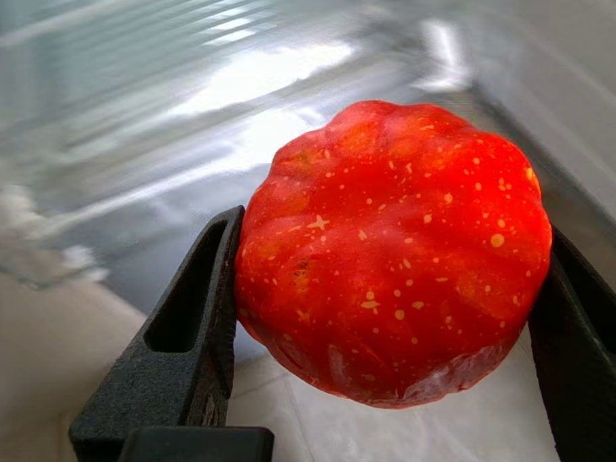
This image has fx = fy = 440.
Q: I want to know how far pixel (565,180) is from the camera.
A: 32.2 centimetres
Q: If I'm looking through this camera, how far away is pixel (607,263)?
A: 32.7 centimetres
Q: Estimate the extra distance from the camera to pixel (56,452) compared with pixel (81,386).
A: 16.8 centimetres
Q: Give me the direct distance from pixel (565,180) to pixel (81,386).
A: 103.9 centimetres
Q: Could you tell me how far apart pixel (607,263) and pixel (56,452) really are?
A: 133.0 centimetres
